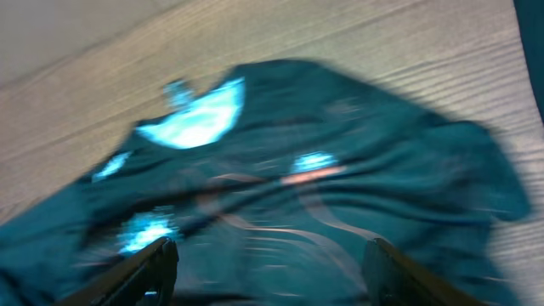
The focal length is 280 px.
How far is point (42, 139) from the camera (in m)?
0.489
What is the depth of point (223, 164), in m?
0.377
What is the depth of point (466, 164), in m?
0.296
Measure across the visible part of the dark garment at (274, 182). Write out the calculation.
Real size ≈ 59.4 cm
Opposite edges: (74, 182), (519, 183)
Size in pixels = √((519 − 74)² + (183 − 182)²) = 445 px
